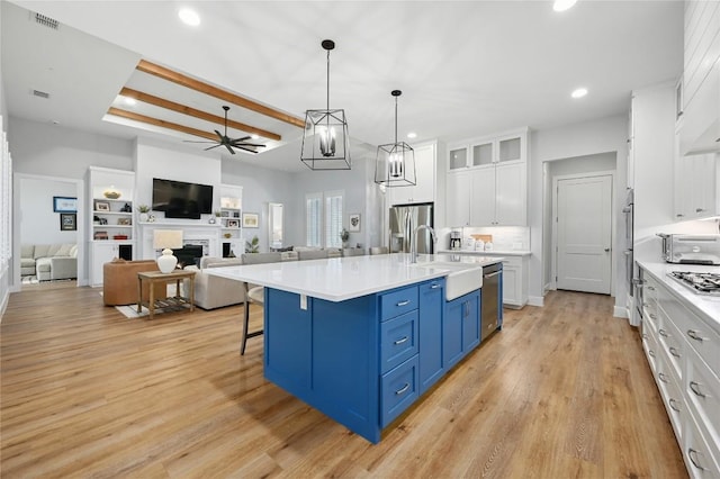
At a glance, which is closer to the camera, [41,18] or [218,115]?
[41,18]

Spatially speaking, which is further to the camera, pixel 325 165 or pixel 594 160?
pixel 325 165

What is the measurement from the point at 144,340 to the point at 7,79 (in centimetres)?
415

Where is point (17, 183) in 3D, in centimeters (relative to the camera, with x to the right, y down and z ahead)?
(-640, -104, 577)

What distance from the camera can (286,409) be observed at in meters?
2.00

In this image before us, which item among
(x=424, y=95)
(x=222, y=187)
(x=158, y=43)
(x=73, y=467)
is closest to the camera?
(x=73, y=467)

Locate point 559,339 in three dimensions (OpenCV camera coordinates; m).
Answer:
(2.17, 1.08, 3.36)

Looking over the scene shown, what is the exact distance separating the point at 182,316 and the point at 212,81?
3013 millimetres

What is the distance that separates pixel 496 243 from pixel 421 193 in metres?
1.61

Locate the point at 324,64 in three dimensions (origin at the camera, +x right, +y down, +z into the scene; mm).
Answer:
(-368, -1814, 3205)

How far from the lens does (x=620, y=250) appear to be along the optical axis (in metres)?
4.38

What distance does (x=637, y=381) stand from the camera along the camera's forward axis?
2.39m

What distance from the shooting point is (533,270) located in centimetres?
507

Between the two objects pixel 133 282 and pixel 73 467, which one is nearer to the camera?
pixel 73 467

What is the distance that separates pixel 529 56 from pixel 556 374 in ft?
9.64

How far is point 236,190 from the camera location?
8570mm

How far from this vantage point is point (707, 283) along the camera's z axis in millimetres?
1616

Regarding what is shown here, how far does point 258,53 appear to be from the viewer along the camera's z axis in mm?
3020

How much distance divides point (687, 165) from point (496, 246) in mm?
2872

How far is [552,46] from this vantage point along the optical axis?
286 centimetres

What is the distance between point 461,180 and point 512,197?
0.96 metres

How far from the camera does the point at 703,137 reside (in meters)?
1.77

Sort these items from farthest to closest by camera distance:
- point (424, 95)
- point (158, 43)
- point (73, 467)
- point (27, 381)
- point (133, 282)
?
point (133, 282) → point (424, 95) → point (158, 43) → point (27, 381) → point (73, 467)
